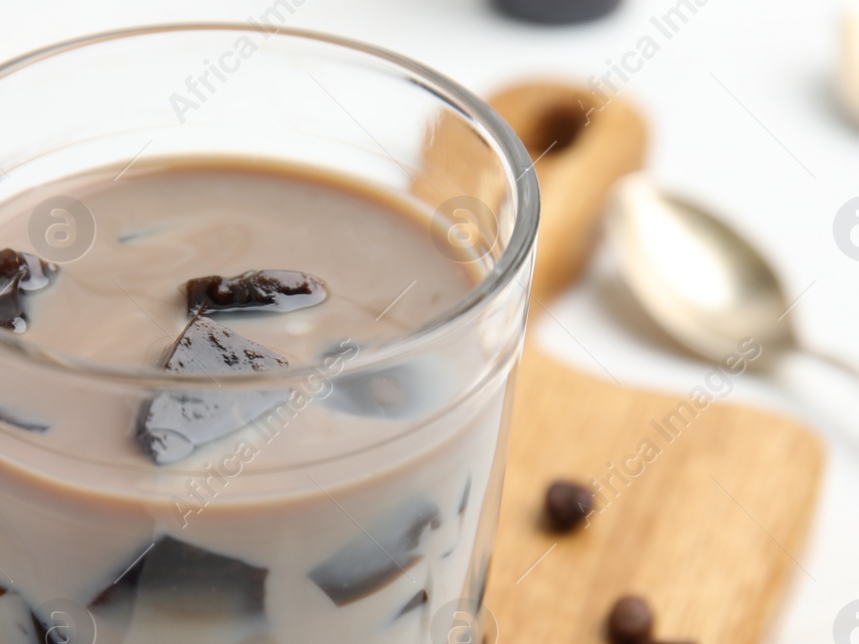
depth reading for the glass rim:
273 millimeters
which nearer the glass tumbler or the spoon bowl at (698, 275):
the glass tumbler
